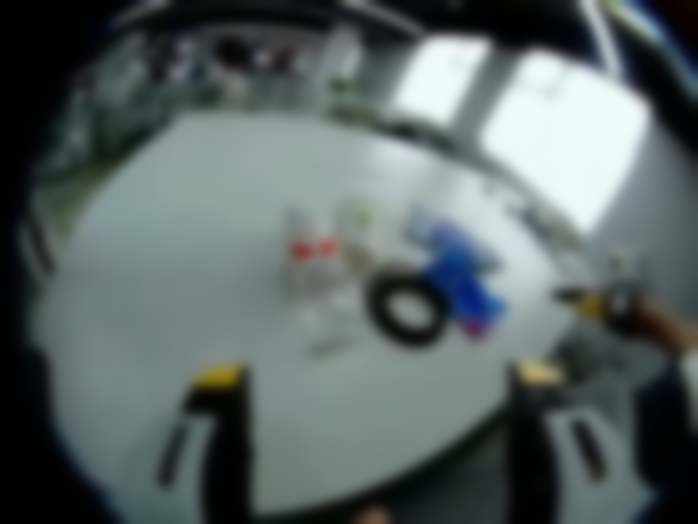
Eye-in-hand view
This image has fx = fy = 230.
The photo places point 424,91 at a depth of 2966 millimetres.
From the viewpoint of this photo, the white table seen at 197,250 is 225 millimetres away.
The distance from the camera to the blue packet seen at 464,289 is 319 millimetres.
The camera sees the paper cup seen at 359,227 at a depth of 268 millimetres.
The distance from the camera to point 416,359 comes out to 236 millimetres.
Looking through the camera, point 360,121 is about 2958 millimetres away.
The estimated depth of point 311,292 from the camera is 225 millimetres.
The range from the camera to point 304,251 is 217 millimetres.
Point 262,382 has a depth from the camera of 164 millimetres.
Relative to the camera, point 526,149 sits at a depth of 1876 millimetres.
